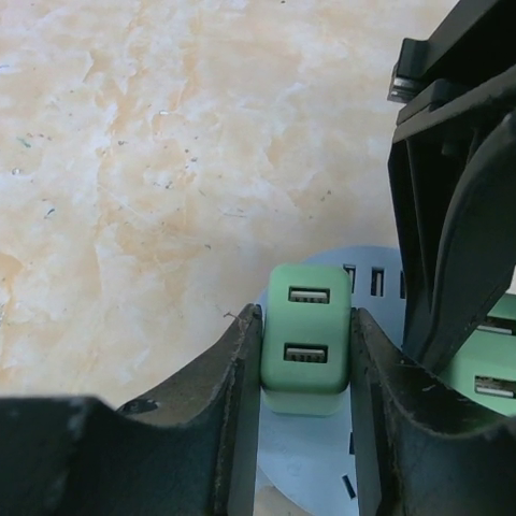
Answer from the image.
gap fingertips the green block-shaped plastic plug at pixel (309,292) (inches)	0.5
